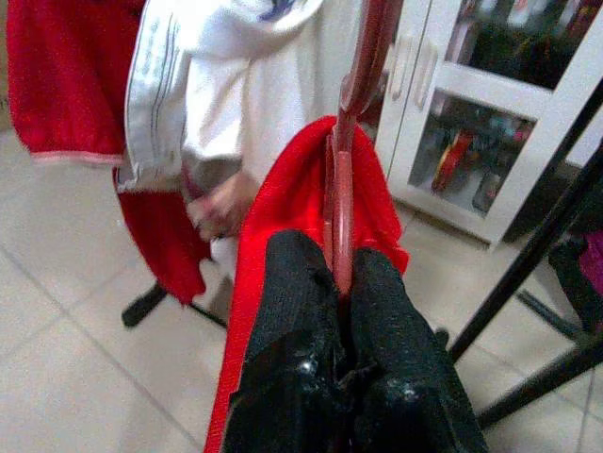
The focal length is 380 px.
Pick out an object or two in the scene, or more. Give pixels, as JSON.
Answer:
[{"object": "red hanger", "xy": [346, 179]}]

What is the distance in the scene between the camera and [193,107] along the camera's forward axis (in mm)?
356

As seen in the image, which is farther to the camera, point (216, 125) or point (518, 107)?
point (518, 107)

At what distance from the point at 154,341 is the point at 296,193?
0.860 m

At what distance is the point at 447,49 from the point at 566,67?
25.5 centimetres

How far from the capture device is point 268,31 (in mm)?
351

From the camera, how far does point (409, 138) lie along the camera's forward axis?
107.3 centimetres

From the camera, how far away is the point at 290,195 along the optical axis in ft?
0.452

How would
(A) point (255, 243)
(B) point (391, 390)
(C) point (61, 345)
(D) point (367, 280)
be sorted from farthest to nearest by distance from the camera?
(C) point (61, 345)
(A) point (255, 243)
(D) point (367, 280)
(B) point (391, 390)

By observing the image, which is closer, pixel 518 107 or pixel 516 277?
pixel 516 277

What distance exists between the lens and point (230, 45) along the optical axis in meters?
0.349

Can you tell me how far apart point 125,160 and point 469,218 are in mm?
987

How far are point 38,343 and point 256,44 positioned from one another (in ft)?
2.921

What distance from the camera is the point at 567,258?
1011 mm

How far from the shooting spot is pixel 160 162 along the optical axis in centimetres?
43.4

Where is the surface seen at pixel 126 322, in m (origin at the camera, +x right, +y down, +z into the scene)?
(-0.408, 0.232, 0.897)

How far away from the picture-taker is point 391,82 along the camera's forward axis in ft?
3.288

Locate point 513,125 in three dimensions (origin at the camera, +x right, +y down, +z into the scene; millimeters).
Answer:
(531, -245, 945)
